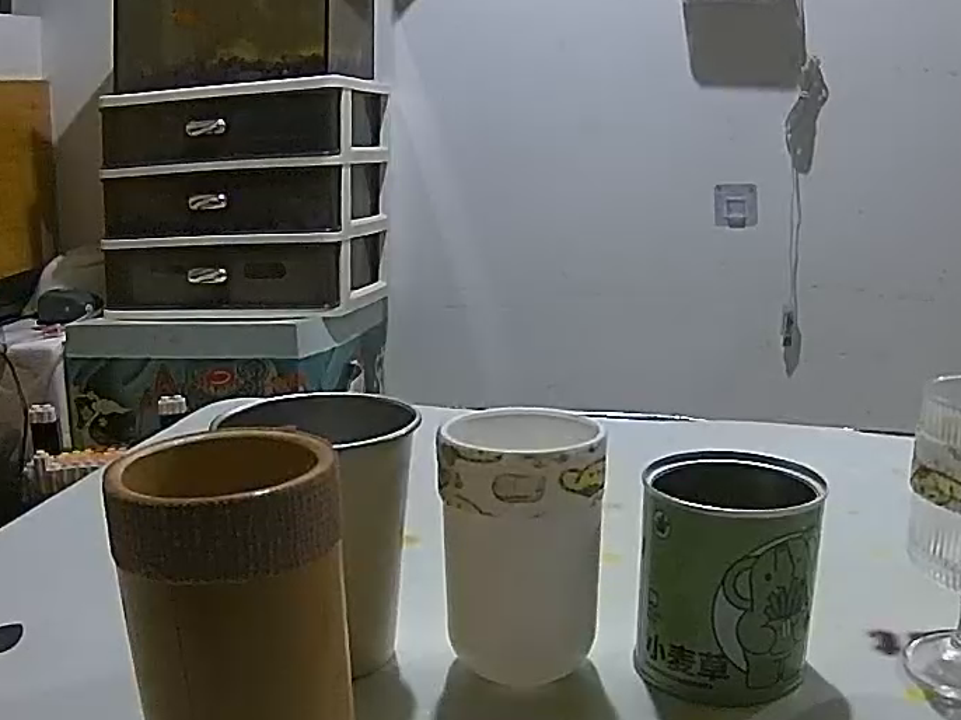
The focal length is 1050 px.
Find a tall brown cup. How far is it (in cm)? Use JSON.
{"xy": [219, 525], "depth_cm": 27.1}
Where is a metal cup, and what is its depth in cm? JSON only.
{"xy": [731, 525], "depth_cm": 37.2}
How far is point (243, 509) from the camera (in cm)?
27.3
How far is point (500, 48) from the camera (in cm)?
126.2
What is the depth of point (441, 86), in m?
1.292
